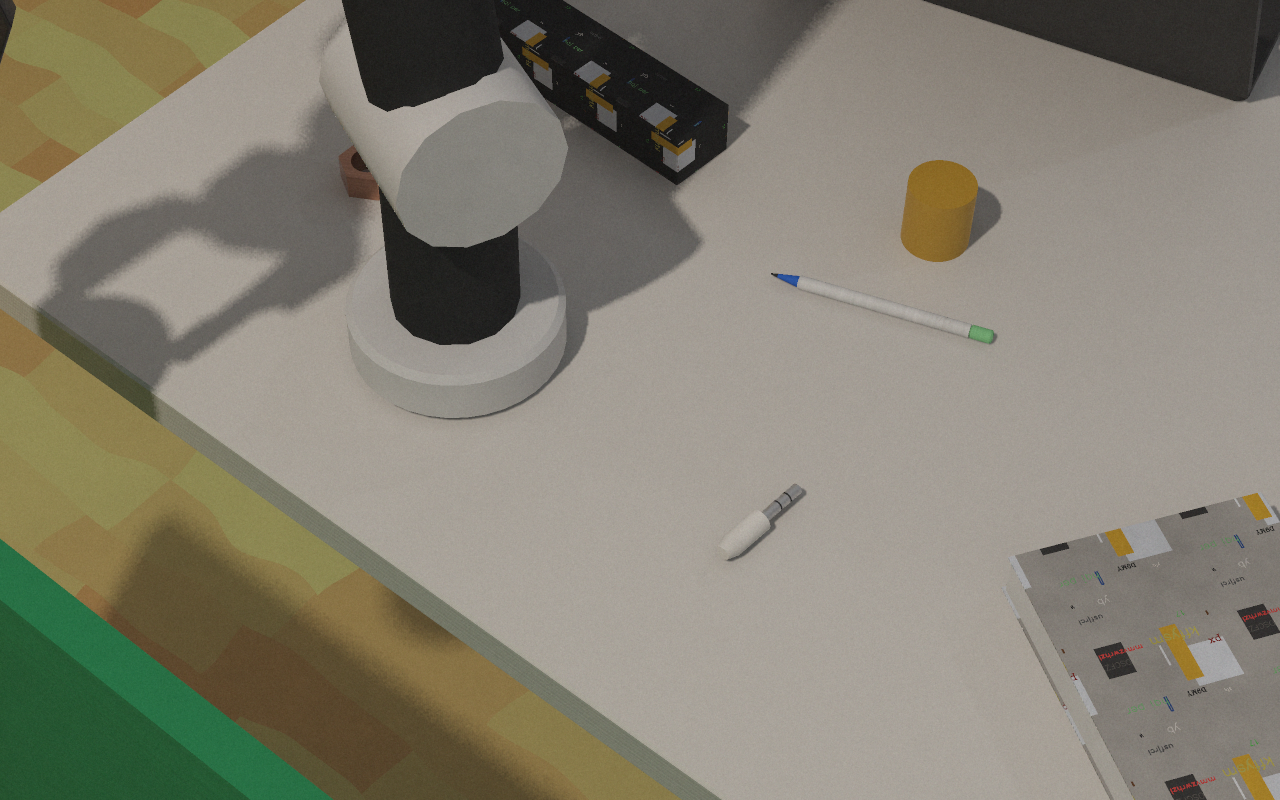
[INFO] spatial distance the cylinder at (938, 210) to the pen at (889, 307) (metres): 0.06
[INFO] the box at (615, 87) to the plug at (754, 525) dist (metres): 0.32
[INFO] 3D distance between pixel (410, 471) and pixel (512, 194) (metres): 0.17
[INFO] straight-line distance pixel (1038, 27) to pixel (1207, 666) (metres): 0.50
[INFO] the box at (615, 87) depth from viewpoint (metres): 1.36
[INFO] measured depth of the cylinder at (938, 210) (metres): 1.29
